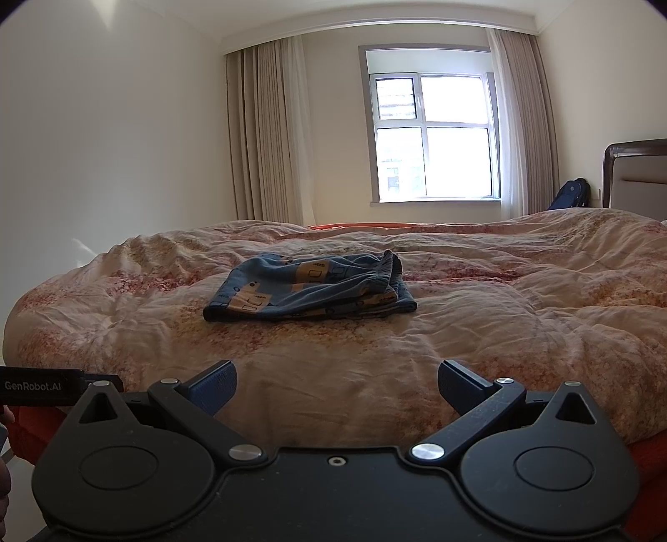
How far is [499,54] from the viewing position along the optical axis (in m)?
2.07

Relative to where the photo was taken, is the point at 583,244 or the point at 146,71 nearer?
the point at 583,244

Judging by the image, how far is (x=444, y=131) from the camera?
312.7cm

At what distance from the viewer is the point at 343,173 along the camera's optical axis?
2843mm

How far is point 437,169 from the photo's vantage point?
10.612 feet

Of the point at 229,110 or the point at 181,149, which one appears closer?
the point at 181,149

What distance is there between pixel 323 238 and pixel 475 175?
3.13 meters

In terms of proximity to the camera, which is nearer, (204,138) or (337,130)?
(204,138)

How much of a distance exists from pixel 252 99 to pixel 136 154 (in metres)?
1.50

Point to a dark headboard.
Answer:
(633,166)

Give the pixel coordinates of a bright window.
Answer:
(433,129)

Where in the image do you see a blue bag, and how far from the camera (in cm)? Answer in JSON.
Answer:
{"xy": [571, 194], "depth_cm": 192.5}

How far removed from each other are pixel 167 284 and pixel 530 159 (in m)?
3.03

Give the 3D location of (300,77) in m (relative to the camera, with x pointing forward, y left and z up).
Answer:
(2.520, 0.363, 2.039)

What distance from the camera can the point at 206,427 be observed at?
63 mm

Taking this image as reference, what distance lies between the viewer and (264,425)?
21.4cm

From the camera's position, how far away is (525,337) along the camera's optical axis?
238 millimetres

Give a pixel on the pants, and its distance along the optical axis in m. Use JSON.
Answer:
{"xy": [308, 289], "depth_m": 0.343}

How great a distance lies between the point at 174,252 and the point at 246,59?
2945 mm

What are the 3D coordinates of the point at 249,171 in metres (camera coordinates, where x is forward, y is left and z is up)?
(2.826, 0.864, 1.138)

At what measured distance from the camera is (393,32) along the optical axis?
7.491ft
